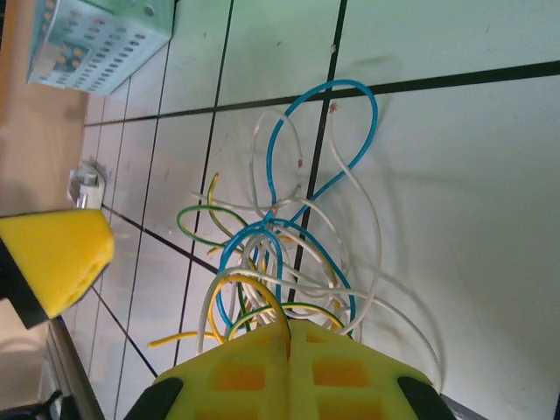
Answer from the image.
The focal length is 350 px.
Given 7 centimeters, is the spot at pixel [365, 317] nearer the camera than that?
No.
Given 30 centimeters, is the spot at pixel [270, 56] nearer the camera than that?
Yes.
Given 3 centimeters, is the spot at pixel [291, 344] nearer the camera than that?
No.
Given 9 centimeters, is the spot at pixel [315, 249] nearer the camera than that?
No.
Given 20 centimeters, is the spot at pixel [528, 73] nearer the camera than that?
Yes.
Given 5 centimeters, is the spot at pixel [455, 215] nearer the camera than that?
No.
